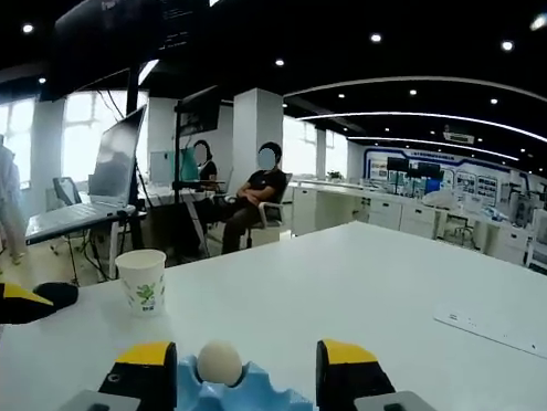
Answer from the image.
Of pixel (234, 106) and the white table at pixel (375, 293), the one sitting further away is pixel (234, 106).
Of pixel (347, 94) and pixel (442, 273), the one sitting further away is pixel (347, 94).
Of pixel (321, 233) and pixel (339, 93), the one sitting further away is pixel (339, 93).
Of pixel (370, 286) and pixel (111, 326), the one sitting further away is pixel (370, 286).
